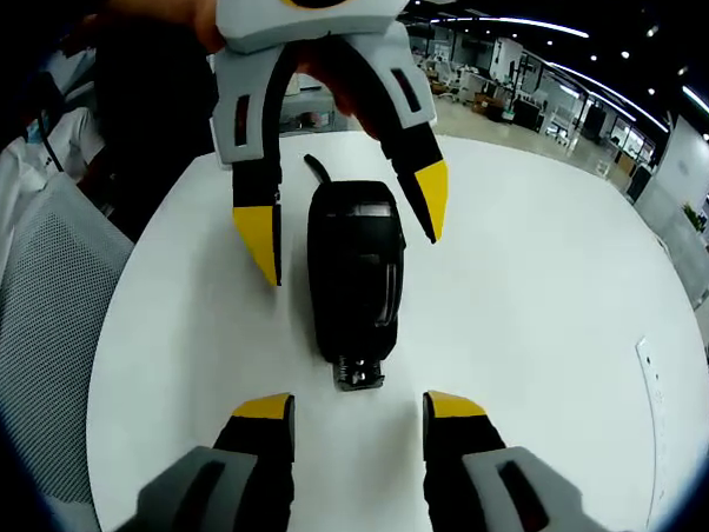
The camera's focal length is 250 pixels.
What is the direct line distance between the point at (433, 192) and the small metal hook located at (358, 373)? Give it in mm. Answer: 106
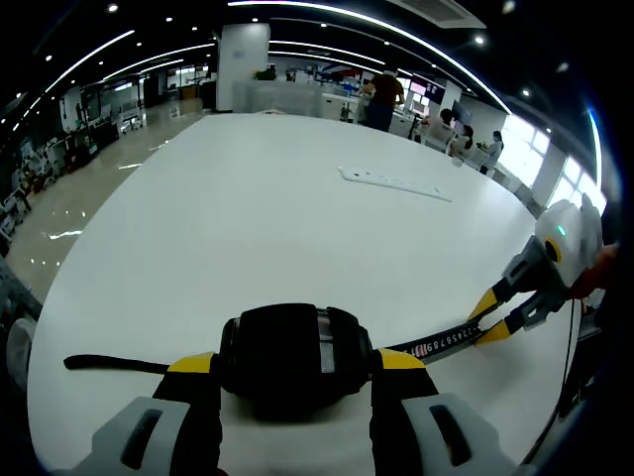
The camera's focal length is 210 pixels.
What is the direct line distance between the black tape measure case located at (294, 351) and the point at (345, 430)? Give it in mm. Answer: 108
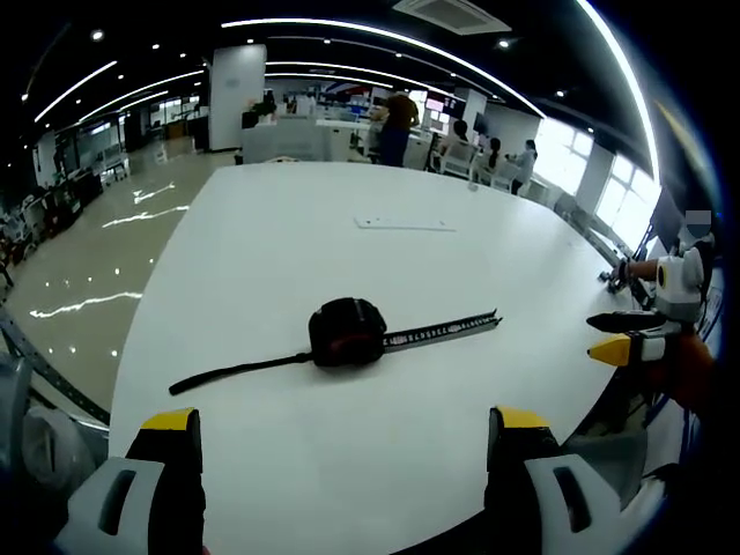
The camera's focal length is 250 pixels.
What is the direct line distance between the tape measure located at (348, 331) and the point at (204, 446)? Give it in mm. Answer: 211
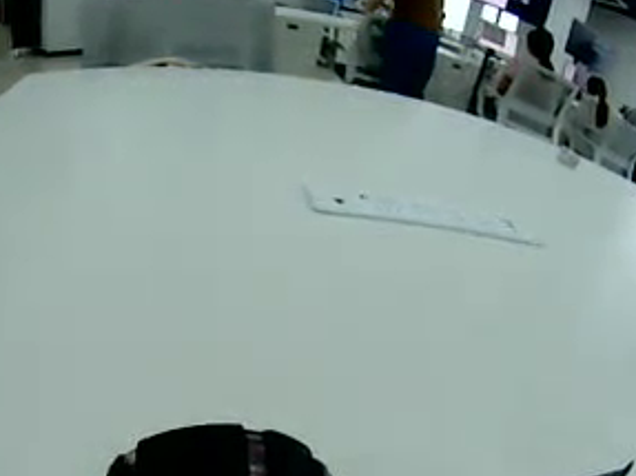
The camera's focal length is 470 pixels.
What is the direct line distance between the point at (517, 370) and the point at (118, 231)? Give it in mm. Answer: 333
